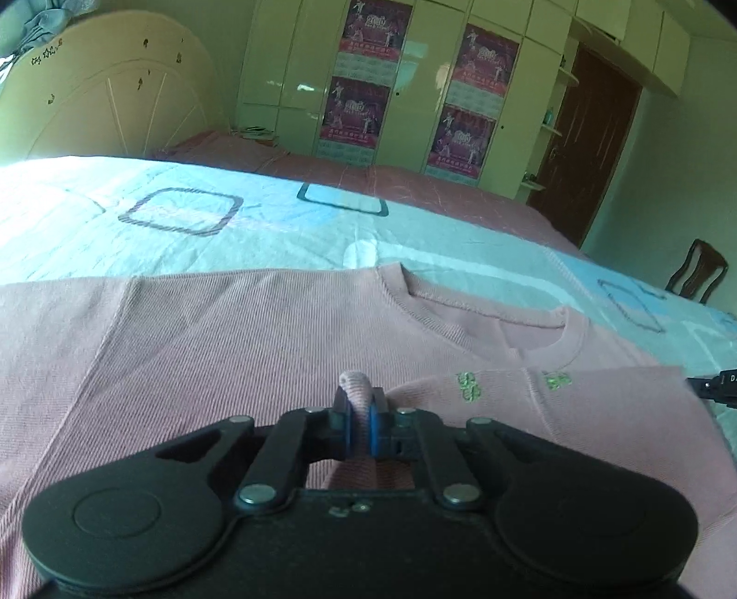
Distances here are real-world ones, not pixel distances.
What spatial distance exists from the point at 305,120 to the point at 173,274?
2.192 m

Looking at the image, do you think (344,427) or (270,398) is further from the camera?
(270,398)

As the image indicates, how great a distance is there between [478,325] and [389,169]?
155.1 cm

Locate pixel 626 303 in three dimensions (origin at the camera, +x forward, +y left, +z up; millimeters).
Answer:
(387, -361, -2)

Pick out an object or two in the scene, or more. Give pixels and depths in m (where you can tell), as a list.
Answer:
- pink cover [416,184]: 1.494 m
- small pink ribbed sweater [239,341]: 0.174 m
- brown door [591,138]: 2.447 m
- cream headboard [104,100]: 0.701 m
- wooden chair [698,271]

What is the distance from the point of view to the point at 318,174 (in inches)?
58.09

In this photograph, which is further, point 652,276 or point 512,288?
point 652,276

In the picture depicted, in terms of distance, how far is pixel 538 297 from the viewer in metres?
0.315

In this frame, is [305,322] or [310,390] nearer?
[310,390]

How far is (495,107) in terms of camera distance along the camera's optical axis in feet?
6.546

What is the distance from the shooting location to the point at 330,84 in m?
1.910

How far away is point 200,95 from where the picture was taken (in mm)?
1326

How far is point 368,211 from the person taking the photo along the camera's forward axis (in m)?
0.380

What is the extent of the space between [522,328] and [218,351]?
0.224 metres

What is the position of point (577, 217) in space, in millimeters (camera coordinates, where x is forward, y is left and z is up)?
(2918, -2074, 831)

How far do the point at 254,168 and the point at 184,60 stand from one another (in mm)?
623

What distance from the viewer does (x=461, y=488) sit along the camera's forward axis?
0.060 meters

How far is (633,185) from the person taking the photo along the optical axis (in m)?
2.423
